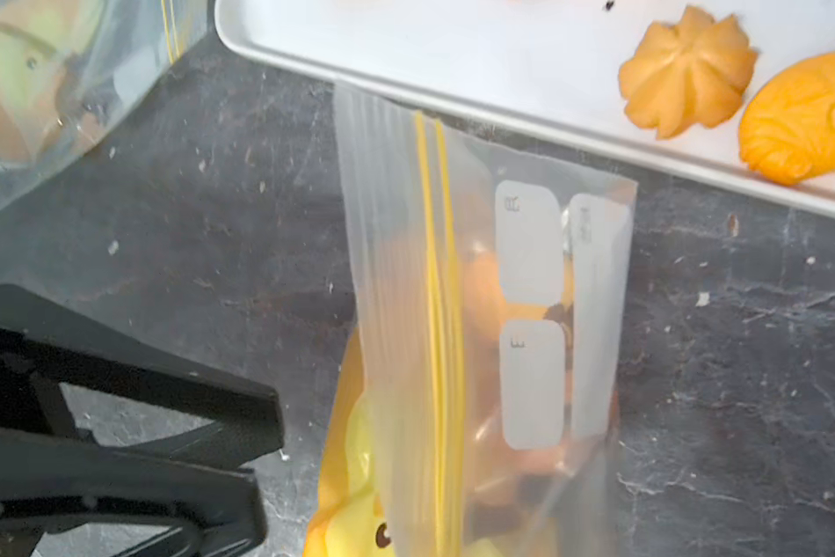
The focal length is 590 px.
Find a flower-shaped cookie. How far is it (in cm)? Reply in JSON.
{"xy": [688, 69], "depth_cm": 20.2}
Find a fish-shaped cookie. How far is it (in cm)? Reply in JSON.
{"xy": [823, 120], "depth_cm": 17.6}
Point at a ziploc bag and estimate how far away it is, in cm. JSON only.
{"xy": [67, 32], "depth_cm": 38.9}
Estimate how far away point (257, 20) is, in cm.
32.0
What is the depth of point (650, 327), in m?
0.20
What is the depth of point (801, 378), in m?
0.18
